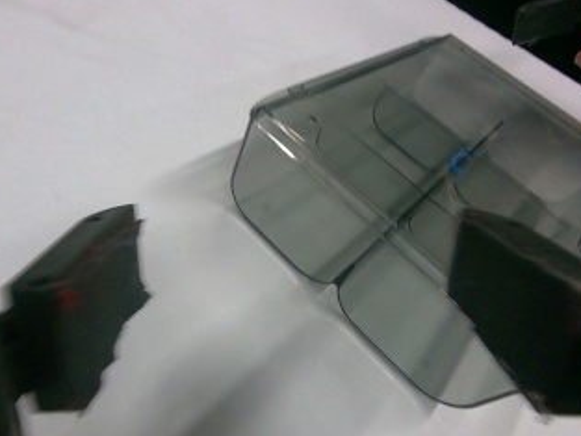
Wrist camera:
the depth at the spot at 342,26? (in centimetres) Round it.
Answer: 33 centimeters.
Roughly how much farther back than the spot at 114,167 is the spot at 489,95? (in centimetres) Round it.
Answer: 9 centimeters.
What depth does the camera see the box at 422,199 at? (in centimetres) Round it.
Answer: 22 centimeters.
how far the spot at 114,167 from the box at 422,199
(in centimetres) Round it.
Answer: 15 centimeters.
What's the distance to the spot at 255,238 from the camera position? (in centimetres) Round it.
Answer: 16 centimeters.
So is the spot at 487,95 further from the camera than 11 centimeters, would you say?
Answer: Yes.
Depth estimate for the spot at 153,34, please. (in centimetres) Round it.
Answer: 23 centimeters.
